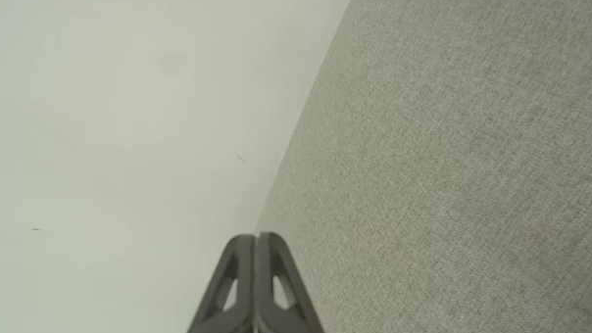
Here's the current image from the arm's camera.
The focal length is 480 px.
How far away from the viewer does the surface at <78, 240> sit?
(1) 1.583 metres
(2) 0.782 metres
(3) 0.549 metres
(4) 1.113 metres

3

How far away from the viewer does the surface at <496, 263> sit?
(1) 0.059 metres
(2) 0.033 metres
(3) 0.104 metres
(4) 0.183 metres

4

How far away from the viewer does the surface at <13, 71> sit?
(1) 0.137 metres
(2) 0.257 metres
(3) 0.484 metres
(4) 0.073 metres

3

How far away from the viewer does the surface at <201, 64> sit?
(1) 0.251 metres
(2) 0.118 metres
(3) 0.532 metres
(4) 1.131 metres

3

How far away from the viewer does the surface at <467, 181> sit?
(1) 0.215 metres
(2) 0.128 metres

1

